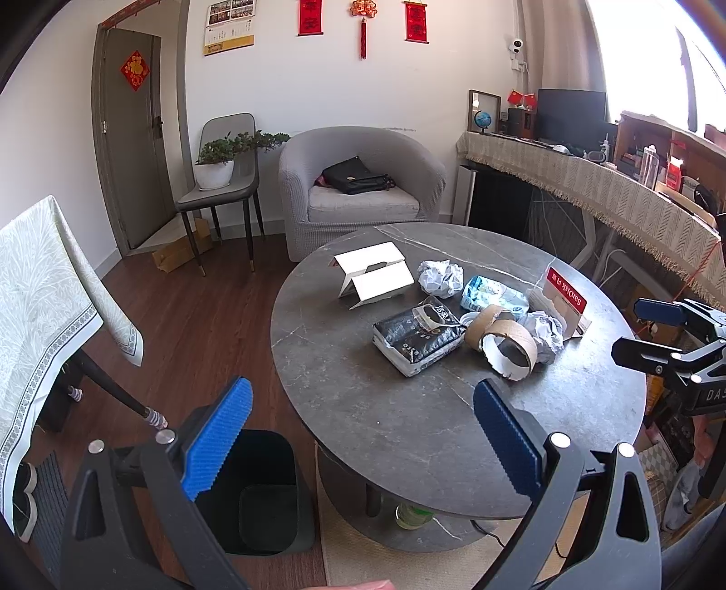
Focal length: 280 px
| 3D dist the point at (x=412, y=81) to the black bin located at (x=258, y=495) | 2.01m |
| 3D dist the point at (x=326, y=315) to the point at (x=532, y=108) | 1.95m |
| 3D dist the point at (x=558, y=217) to the point at (x=561, y=181) | 0.62m |
| 3D dist the point at (x=250, y=420) to the point at (x=340, y=124) | 1.56m |
| depth at the black bin located at (x=258, y=495) | 0.52m |
| the point at (x=412, y=81) depth | 1.27m |
